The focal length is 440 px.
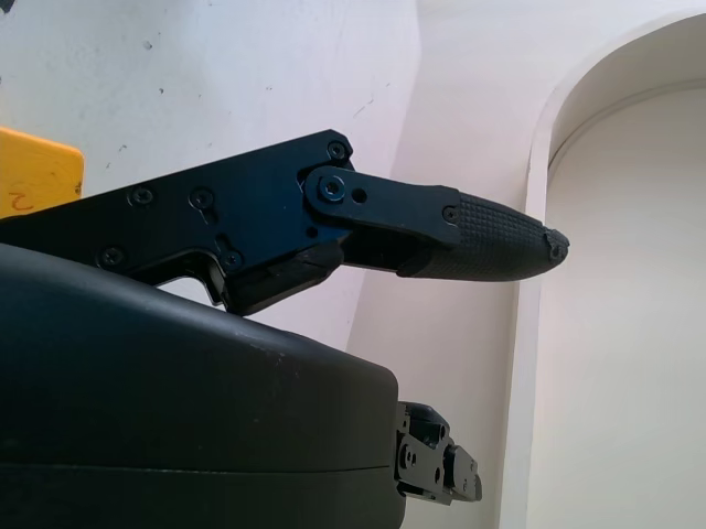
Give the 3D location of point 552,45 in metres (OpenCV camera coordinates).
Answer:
(0.434, -0.503, 0.983)

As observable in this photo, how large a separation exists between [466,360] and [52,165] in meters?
0.662

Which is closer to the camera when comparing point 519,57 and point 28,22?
point 28,22

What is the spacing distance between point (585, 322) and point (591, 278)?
3.50 inches

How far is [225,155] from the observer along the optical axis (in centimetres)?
34.7

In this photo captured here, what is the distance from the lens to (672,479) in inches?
24.32

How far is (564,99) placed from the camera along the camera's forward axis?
86.3cm

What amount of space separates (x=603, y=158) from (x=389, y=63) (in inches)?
19.99

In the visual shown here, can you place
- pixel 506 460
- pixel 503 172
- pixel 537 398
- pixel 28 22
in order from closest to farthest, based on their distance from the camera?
pixel 28 22 → pixel 506 460 → pixel 537 398 → pixel 503 172

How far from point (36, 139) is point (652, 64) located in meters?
1.075

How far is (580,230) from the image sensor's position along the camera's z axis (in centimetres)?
83.3

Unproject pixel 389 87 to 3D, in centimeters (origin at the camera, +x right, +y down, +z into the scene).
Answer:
(4.7, -30.3, 73.5)

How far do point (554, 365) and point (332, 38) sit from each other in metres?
0.602

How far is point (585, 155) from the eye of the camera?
916 millimetres

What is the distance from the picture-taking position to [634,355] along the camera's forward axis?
27.70 inches

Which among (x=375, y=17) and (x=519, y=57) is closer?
(x=375, y=17)

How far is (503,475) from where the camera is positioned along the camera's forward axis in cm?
56.8

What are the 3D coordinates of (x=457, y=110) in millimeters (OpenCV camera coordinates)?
(201, -328, 915)

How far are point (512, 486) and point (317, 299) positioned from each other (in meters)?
0.352

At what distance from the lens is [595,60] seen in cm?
85.9

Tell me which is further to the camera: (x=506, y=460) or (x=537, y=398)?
(x=537, y=398)

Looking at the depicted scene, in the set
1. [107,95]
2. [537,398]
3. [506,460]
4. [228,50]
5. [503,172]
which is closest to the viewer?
[107,95]

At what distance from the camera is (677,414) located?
653mm
